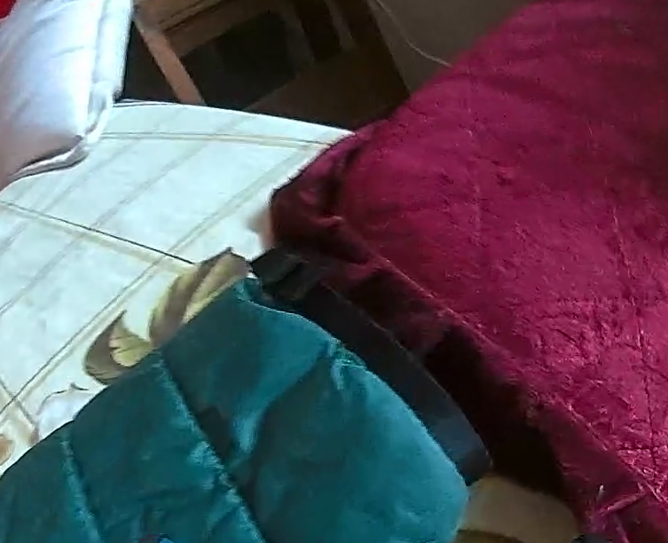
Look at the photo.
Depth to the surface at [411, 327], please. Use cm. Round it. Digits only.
18

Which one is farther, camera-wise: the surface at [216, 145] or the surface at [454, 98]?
surface at [216, 145]

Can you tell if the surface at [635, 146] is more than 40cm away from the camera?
no

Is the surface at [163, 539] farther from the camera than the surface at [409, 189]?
no

